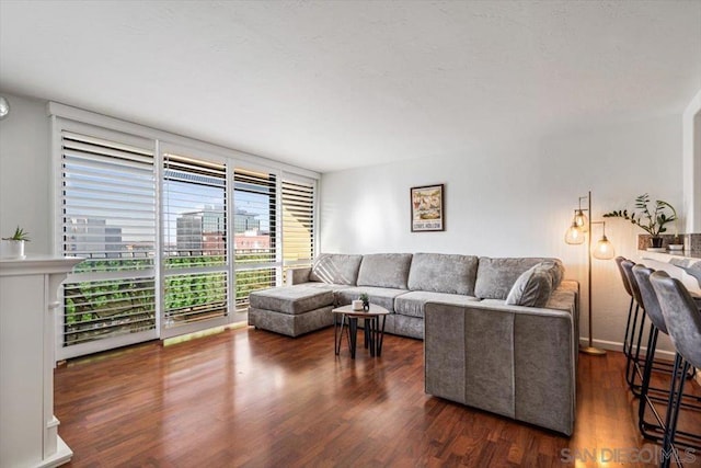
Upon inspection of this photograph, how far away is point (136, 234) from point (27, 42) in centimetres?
194

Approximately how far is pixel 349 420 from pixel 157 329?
270 cm

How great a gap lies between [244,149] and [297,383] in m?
3.14

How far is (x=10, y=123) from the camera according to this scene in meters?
2.80

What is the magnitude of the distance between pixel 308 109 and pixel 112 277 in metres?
2.62

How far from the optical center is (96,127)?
324cm

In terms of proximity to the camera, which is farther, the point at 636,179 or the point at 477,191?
the point at 477,191

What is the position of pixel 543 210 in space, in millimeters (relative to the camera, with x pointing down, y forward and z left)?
(-273, 3865, -2291)

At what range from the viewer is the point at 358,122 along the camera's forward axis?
343 cm

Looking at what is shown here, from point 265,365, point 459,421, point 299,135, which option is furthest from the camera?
point 299,135

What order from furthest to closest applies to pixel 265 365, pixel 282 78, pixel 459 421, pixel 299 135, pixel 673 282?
pixel 299 135
pixel 265 365
pixel 282 78
pixel 459 421
pixel 673 282

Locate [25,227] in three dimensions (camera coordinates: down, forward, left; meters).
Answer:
(-0.06, 2.84, 2.83)

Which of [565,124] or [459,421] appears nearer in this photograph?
[459,421]

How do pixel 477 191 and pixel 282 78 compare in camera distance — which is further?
pixel 477 191

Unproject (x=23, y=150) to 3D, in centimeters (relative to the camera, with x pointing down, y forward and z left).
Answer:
(-73, 286, 287)

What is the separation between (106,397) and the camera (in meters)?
2.40

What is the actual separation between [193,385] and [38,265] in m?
1.46

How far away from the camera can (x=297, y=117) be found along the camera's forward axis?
3.30 m

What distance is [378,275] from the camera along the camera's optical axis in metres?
4.74

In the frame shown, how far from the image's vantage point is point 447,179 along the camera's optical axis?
4.59 meters

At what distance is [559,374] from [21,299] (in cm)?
289

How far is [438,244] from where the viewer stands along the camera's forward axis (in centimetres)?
469

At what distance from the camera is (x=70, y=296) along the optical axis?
3053mm
